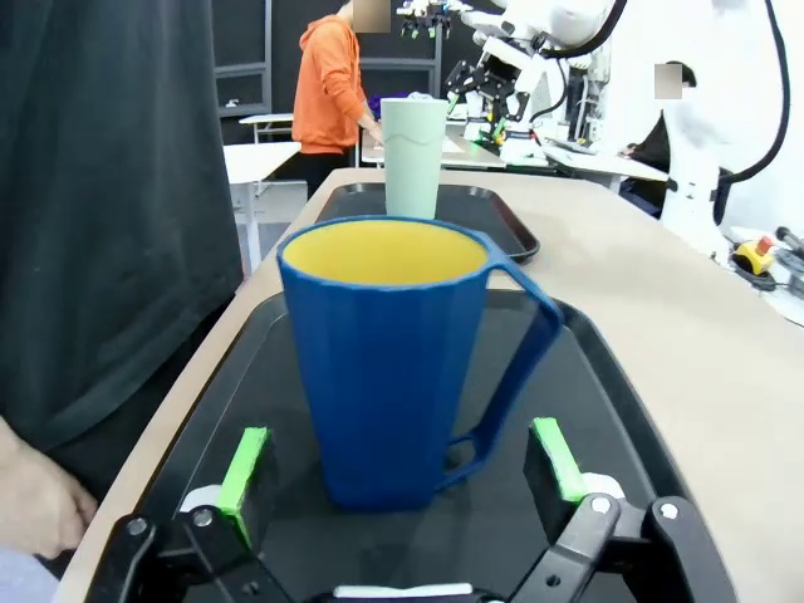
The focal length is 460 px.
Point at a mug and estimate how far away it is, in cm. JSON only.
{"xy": [386, 292], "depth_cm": 13.0}
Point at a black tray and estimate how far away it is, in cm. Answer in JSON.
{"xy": [472, 207], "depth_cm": 66.4}
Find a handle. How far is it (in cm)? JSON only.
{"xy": [543, 332], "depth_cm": 17.9}
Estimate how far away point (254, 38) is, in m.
3.76
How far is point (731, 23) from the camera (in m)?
0.59
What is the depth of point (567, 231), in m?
0.59
